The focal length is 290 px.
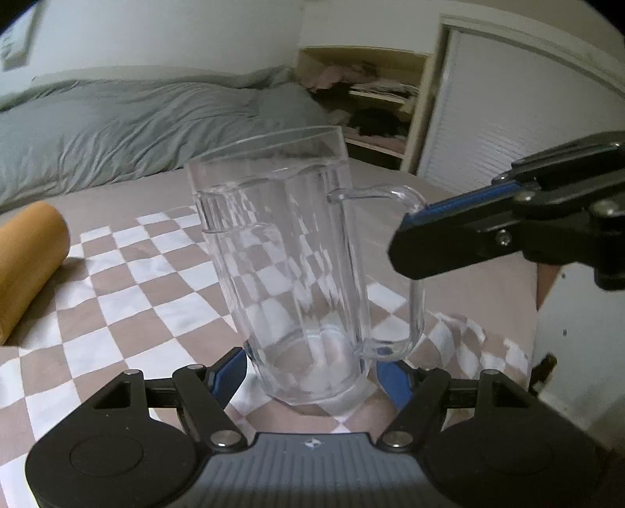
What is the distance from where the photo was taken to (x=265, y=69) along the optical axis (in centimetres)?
118.5

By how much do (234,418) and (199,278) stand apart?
136mm

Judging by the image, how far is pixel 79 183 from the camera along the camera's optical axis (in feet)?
1.91

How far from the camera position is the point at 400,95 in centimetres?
110.9

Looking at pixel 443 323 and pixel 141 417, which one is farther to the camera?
pixel 443 323

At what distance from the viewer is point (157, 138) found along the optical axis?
0.75 m

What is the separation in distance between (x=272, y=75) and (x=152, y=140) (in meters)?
0.85

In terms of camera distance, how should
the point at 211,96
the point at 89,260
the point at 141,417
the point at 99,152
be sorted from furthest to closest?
the point at 211,96 > the point at 99,152 > the point at 89,260 > the point at 141,417

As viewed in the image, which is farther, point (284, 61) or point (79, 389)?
point (284, 61)

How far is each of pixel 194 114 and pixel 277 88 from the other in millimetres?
581

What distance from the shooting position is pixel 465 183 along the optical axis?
1069 mm

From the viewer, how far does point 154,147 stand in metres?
0.74

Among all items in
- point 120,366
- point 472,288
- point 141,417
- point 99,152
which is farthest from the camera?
point 99,152

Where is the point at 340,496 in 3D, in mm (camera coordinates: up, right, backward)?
(-38, 5, -43)

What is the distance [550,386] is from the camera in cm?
33.8

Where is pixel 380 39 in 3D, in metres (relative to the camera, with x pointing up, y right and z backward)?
(1.163, 0.320, -0.986)

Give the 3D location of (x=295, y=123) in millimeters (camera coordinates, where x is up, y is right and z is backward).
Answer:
(700, -75, -1123)

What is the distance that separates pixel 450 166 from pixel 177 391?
1309 millimetres

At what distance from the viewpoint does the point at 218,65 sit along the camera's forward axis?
1038 millimetres

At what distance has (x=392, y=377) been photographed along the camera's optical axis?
0.369ft

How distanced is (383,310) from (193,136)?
0.91 meters

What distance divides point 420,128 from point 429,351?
1180 mm

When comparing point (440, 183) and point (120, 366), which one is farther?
point (440, 183)
